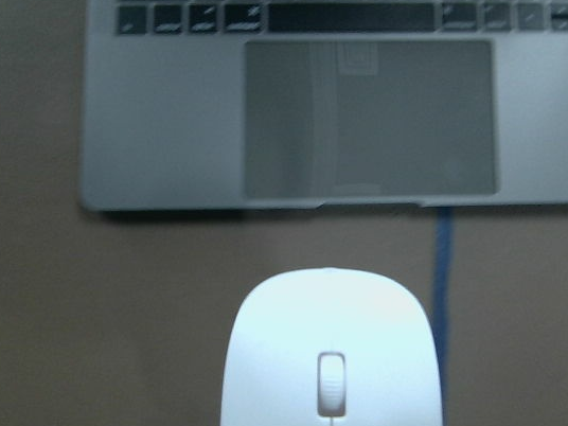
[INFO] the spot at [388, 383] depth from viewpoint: 12 centimetres.
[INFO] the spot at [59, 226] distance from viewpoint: 26 centimetres.
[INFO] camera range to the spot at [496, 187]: 27 centimetres.
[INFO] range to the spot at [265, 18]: 27 centimetres.
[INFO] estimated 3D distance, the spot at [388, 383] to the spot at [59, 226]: 21 centimetres.
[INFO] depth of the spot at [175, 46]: 27 centimetres.
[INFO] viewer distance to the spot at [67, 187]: 27 centimetres.
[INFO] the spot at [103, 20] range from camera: 27 centimetres.
